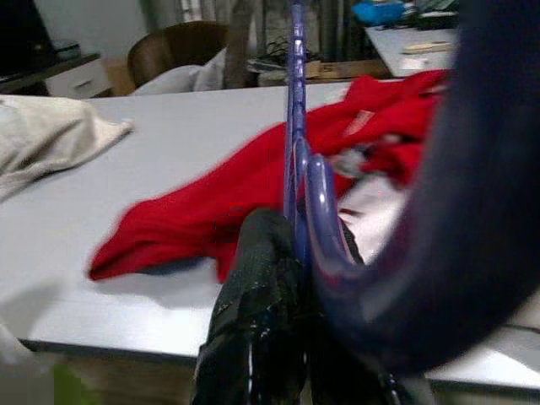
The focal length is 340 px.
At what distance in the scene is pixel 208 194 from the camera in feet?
1.07

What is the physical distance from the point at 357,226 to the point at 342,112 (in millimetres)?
187

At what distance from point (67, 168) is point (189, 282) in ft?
1.24

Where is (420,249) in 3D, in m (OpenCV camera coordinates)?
(0.023, 0.008, 0.052)

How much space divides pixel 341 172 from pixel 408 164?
6.7 centimetres

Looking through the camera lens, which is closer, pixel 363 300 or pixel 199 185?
pixel 363 300

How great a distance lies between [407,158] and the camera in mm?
312

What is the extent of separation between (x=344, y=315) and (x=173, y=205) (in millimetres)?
276

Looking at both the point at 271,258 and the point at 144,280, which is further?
the point at 144,280

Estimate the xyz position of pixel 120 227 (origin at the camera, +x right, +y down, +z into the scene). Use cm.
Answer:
(-13.8, 2.7, 31.6)

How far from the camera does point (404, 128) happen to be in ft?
1.16

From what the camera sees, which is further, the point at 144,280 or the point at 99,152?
the point at 99,152

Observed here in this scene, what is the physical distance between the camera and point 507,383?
216 mm

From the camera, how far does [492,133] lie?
4.3 cm

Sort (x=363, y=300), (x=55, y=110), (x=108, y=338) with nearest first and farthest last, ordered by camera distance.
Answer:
1. (x=363, y=300)
2. (x=108, y=338)
3. (x=55, y=110)

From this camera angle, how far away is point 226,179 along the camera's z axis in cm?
33.4

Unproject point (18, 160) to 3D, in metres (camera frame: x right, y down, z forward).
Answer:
(-0.384, -0.058, 0.520)

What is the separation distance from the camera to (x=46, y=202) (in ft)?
1.56

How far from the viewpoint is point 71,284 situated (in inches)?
13.27

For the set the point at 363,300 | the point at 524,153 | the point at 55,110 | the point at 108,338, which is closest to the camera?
the point at 524,153

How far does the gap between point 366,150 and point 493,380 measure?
21.9cm

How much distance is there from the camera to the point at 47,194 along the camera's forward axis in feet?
1.63
